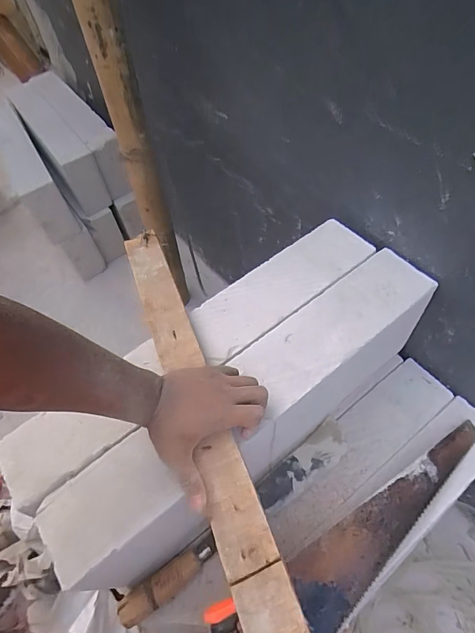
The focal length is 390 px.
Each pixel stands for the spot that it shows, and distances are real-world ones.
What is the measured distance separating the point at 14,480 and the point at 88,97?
4.697 ft

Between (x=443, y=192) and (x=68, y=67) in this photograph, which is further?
(x=68, y=67)

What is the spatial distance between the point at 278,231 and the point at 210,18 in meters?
0.393

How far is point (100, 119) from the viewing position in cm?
130.5

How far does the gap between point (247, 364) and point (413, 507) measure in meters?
0.320

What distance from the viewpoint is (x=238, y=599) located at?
36.0 cm

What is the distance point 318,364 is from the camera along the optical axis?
0.506m

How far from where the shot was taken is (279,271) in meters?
0.594

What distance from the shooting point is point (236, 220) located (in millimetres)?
966

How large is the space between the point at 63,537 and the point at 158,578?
0.190 m

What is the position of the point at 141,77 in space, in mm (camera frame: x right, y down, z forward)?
(-233, -583, 957)

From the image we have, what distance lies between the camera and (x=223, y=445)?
427mm

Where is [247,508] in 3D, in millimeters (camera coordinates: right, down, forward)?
(10, 194, 396)

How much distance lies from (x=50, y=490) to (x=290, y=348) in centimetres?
33.6

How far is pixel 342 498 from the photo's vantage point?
600mm

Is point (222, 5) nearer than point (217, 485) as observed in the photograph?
No

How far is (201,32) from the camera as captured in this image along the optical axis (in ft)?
2.226

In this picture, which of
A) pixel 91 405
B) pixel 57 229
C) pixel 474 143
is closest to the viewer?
pixel 91 405

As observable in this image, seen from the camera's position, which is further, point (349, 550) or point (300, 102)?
point (300, 102)

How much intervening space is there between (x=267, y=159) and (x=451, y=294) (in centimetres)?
41.0

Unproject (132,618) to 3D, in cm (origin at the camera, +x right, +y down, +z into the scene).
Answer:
(-13.8, 39.7, 51.6)

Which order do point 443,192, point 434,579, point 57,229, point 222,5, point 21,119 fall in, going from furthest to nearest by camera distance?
1. point 21,119
2. point 57,229
3. point 434,579
4. point 222,5
5. point 443,192

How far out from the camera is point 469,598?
818 mm
